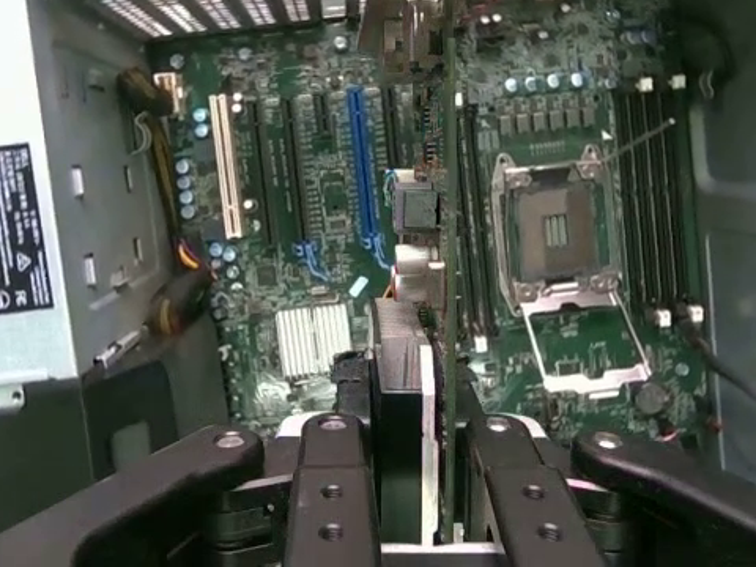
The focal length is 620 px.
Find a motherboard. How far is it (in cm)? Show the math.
Position in the image: (314, 181)
Endpoints: (207, 248), (691, 188)
Size in pixels = sqrt((691 - 207)^2 + (248 - 188)^2) = 488 px
True size ≈ 30.6 cm
Depth = focal length * true size / size in pixels = 620 * 30.6 / 488 = 38.9 cm
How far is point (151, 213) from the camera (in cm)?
35.6
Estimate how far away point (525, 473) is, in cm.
9.0
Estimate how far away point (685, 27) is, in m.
0.380
